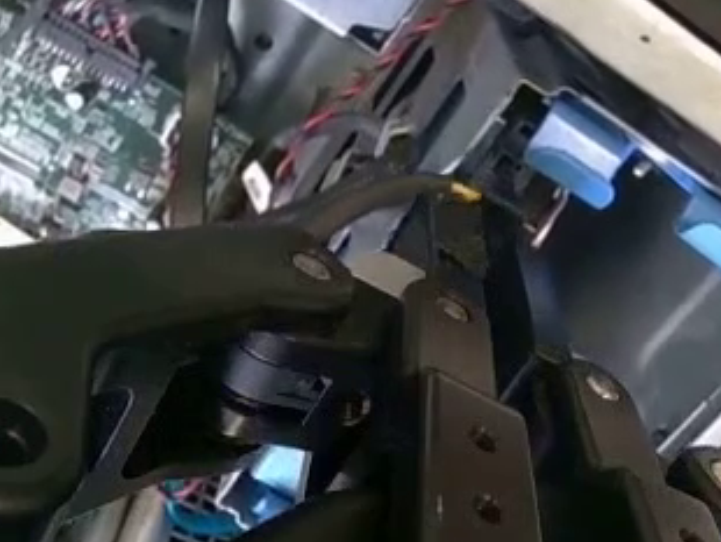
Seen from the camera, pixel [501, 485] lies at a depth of 85mm.
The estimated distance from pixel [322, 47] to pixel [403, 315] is 203mm.
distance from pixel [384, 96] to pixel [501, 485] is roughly 144mm
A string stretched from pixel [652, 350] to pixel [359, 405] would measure 117mm.
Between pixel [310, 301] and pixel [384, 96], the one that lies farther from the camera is pixel [384, 96].
